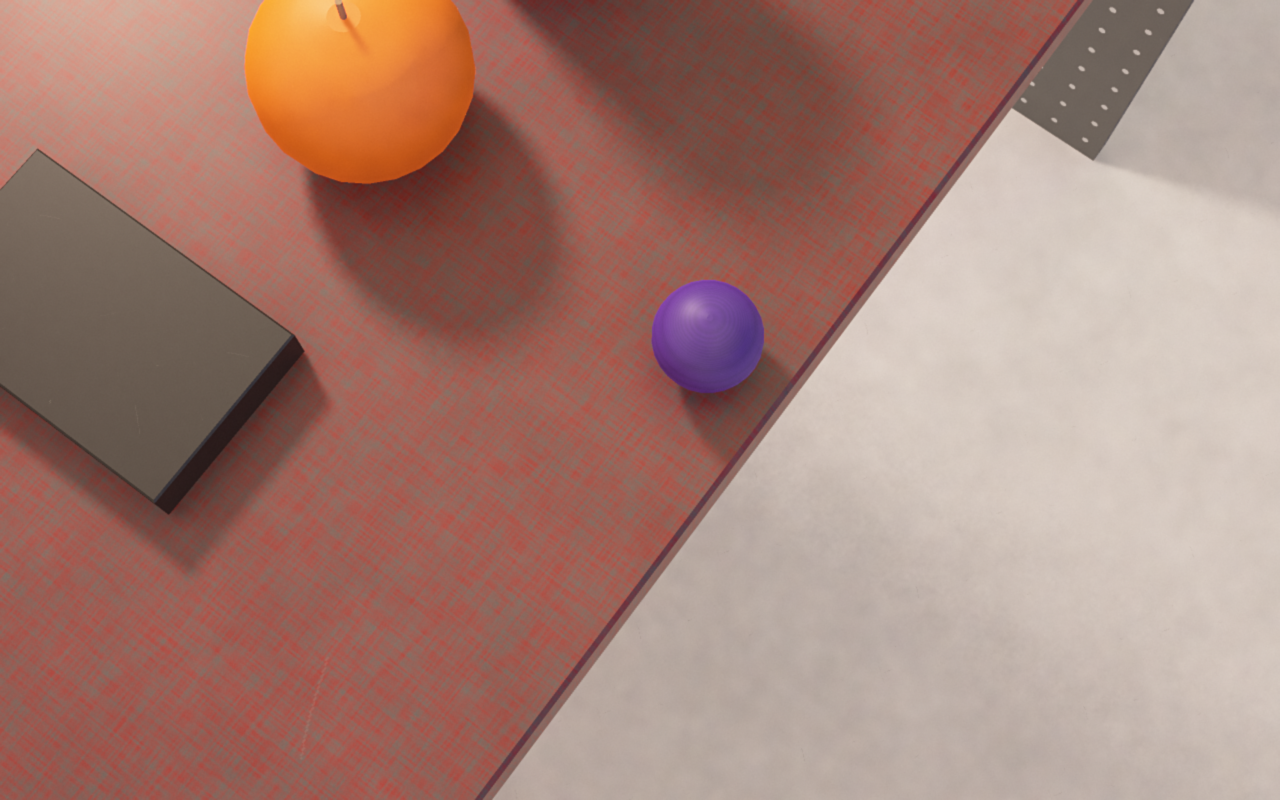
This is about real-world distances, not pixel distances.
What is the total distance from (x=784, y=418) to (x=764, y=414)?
0.802 m

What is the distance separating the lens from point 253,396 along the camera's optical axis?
1.964 feet

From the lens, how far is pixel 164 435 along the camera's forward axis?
1.922 ft

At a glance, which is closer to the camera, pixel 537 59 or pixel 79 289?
pixel 79 289

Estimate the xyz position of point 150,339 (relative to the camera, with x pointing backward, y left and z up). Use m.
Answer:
(-0.596, 0.173, 0.021)

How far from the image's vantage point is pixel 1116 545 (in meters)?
1.377

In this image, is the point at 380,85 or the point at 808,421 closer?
the point at 380,85

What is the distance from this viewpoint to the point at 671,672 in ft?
4.422

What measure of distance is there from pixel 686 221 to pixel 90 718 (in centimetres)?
27.5

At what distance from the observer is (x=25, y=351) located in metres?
0.595

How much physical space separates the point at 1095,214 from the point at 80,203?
104.0 cm

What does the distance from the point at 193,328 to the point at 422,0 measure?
5.52 inches

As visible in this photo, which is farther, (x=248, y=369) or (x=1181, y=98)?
(x=1181, y=98)

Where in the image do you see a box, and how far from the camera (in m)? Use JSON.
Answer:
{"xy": [125, 335], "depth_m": 0.596}

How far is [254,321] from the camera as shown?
1.961ft

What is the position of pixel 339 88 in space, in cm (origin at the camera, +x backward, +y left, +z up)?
(-56.9, 10.1, 10.5)

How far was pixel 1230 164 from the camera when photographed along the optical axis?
1.472 metres

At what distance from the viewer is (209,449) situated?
1.946ft
